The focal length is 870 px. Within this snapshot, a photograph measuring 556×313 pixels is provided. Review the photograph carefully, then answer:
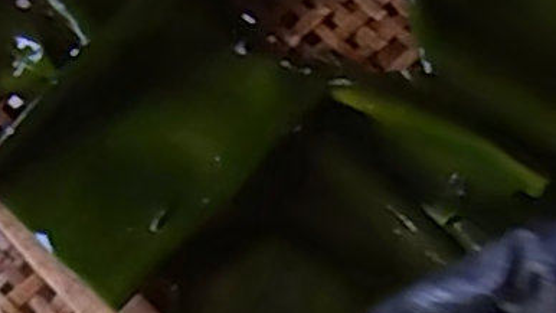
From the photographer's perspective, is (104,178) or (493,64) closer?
(104,178)

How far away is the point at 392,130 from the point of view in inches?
21.71

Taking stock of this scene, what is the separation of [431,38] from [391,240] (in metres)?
0.137

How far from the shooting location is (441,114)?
1.818 ft

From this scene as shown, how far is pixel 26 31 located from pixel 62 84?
1.73 inches

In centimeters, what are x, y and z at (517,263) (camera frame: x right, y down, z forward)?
(10.5, 4.7, 40.9)

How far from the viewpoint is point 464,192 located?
0.564 meters

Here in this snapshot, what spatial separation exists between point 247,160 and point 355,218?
2.97 inches

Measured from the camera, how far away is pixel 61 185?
1.727ft

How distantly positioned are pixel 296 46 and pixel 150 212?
16.0 centimetres

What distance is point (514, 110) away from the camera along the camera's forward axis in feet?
1.870

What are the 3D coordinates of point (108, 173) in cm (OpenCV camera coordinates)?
(-10.4, 1.1, 53.1)

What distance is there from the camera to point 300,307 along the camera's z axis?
20.20 inches

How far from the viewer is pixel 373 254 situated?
1.810 feet

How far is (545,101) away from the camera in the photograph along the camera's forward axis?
574mm

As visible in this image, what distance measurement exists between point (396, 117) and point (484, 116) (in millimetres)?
58

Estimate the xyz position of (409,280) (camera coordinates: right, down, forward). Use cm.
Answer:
(7.8, 7.5, 54.8)

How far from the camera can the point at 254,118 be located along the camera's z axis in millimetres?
548

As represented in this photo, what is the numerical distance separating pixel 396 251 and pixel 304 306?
0.242 ft
